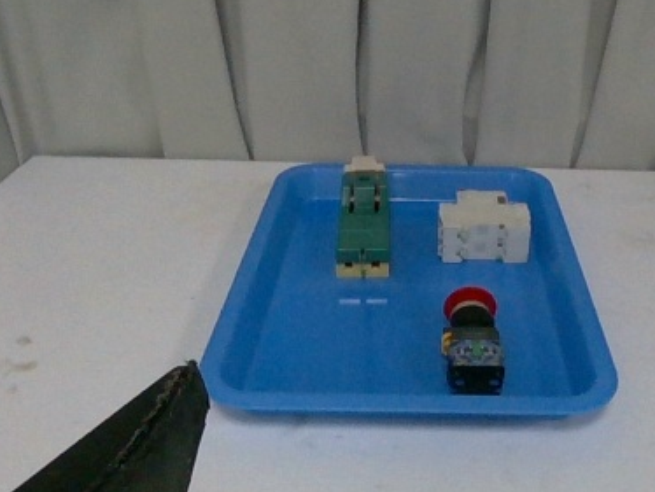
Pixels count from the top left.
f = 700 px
### If the arm carries something sideways from the terminal block @ [484, 231] to the switch, which direction does it move across the picture, left or right?
A) right
B) left
B)

### In Hebrew reading order, which of the switch or the terminal block @ [484, 231] would be read first?
A) the switch
B) the terminal block
B)

